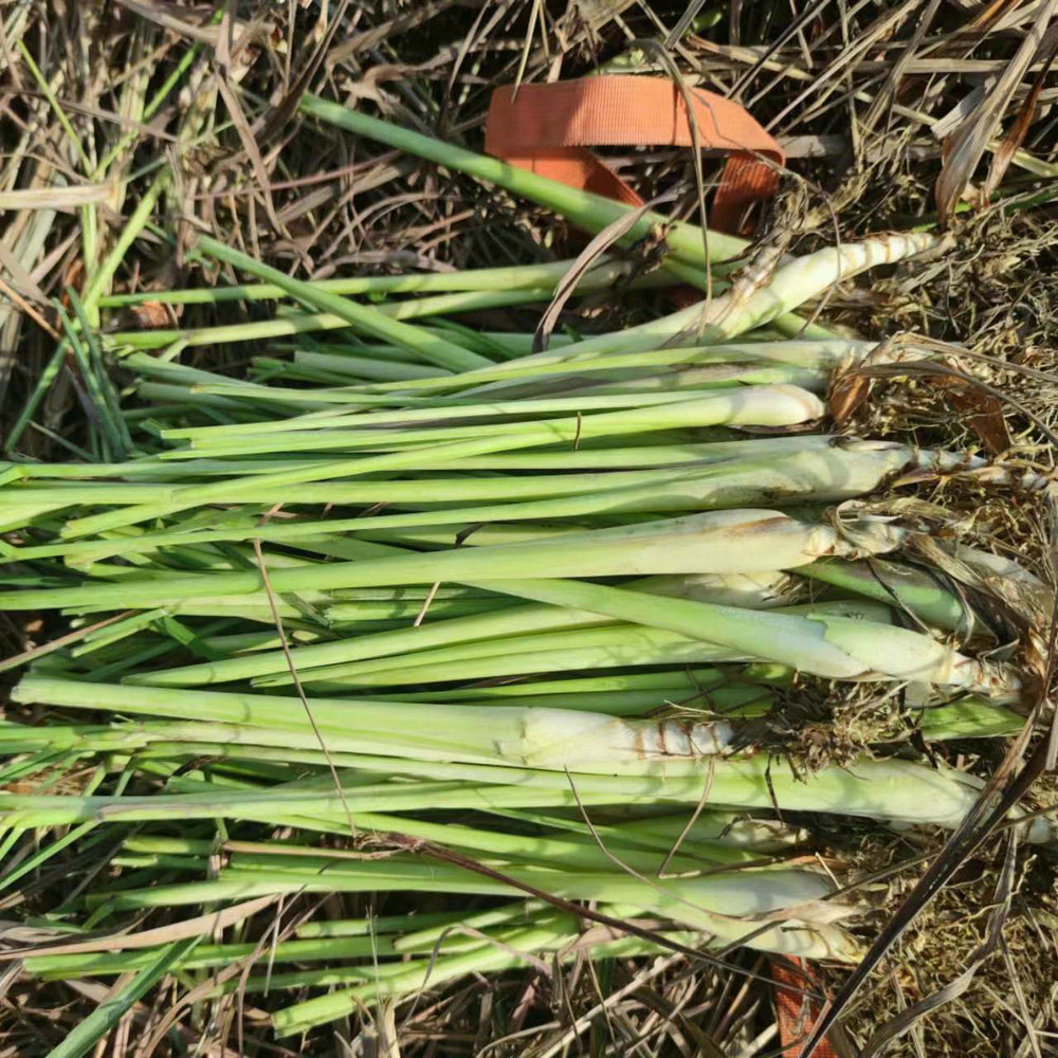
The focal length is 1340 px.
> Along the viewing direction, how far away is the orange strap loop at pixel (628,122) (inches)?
21 inches
